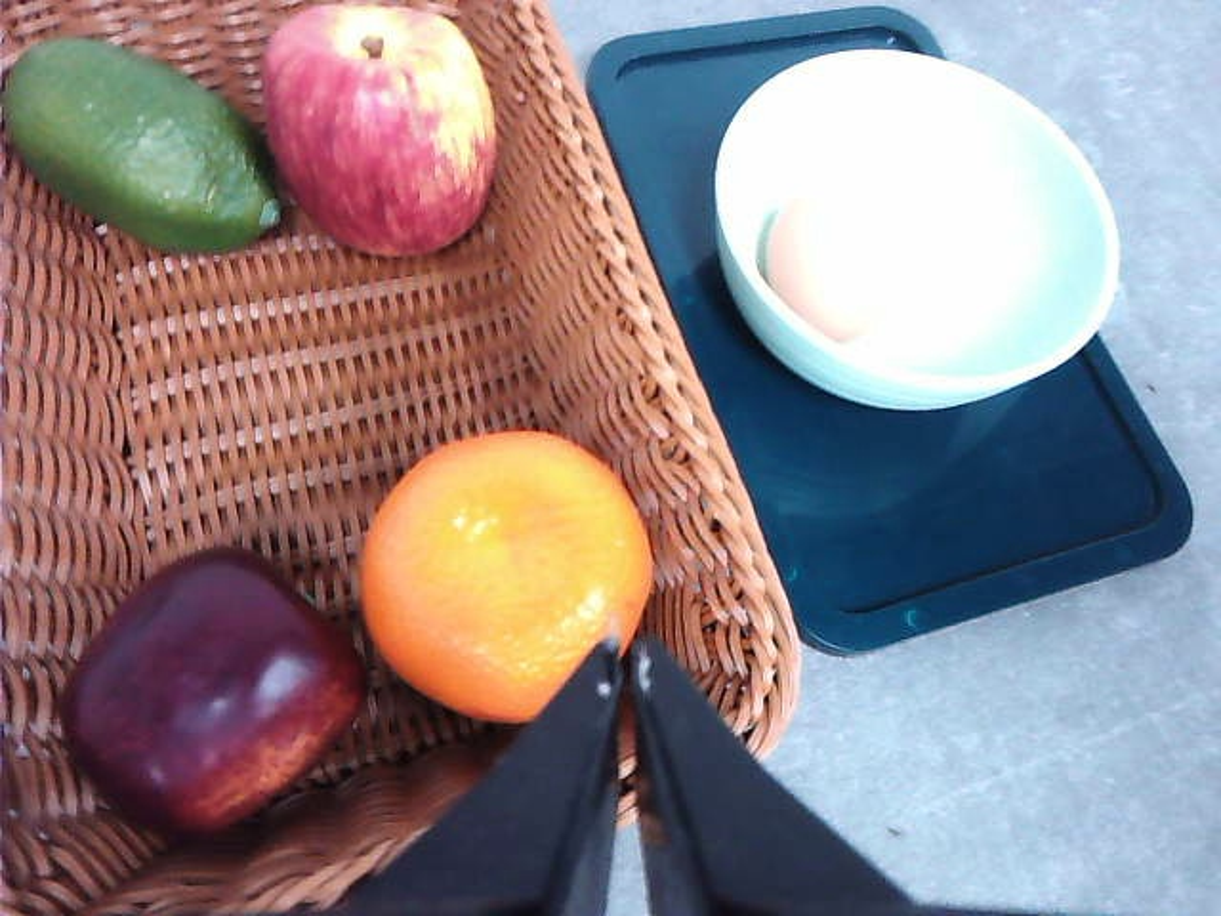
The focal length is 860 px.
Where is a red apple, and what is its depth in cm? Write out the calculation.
Pixel: (374, 90)
Endpoints: (268, 128), (493, 128)
Apparent size = 493 - 268 = 225 px
Actual size ≈ 6.7 cm
Depth = focal length × actual size / apparent size = 860 × 6.7 / 225 = 25.6 cm
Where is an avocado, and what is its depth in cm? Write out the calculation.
Pixel: (111, 128)
Endpoints: (99, 218), (186, 78)
Apparent size = √((186 - 99)² + (218 - 78)²) = 165 px
Actual size ≈ 5.1 cm
Depth = focal length × actual size / apparent size = 860 × 5.1 / 165 = 26.6 cm
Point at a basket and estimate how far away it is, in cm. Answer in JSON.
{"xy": [243, 395], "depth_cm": 28.6}
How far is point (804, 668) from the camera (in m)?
0.288
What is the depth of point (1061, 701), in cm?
29.7
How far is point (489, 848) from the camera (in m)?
0.076
